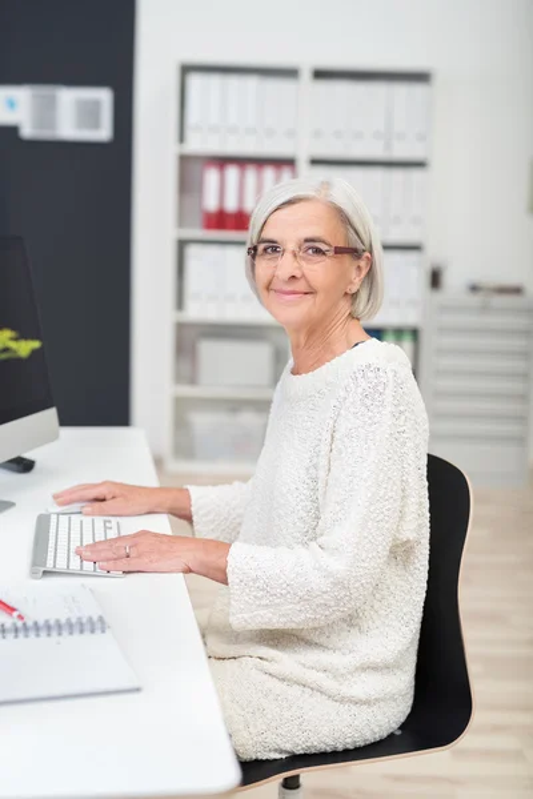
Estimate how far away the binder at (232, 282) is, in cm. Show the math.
Edges: (229, 244), (237, 322)
Actual span ~ 38.9 cm
Span in the image = sqrt((237 - 229)**2 + (322 - 244)**2) = 78 px
Focal length ~ 1010 px
Depth = focal length * actual span / span in the image = 1010 * 38.9 / 78 = 503.7 cm
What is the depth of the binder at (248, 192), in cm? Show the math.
Edges: (249, 163), (246, 229)
Actual span ~ 32.5 cm
Span in the image = sqrt((249 - 246)**2 + (229 - 163)**2) = 66 px
Depth = focal length * actual span / span in the image = 1010 * 32.5 / 66 = 497.3 cm
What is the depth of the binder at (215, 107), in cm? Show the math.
Edges: (215, 73), (213, 149)
Actual span ~ 36.7 cm
Span in the image = sqrt((215 - 213)**2 + (149 - 73)**2) = 76 px
Depth = focal length * actual span / span in the image = 1010 * 36.7 / 76 = 487.7 cm
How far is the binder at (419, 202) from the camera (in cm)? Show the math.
Edges: (420, 170), (417, 243)
Actual span ~ 36.0 cm
Span in the image = sqrt((420 - 417)**2 + (243 - 170)**2) = 73 px
Depth = focal length * actual span / span in the image = 1010 * 36.0 / 73 = 498.1 cm
